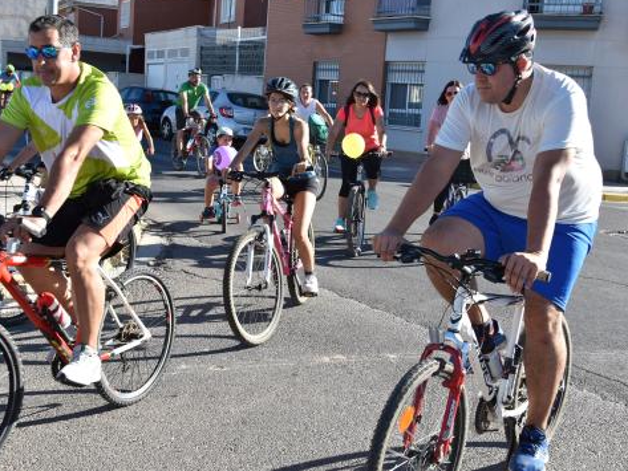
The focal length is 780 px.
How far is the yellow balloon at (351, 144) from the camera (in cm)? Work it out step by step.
Endpoints: (353, 132), (353, 159)
Actual span ~ 29.8 cm
Apparent span = 159 - 132 = 27 px
Depth = focal length * actual span / apparent span = 780 * 29.8 / 27 = 860.9 cm
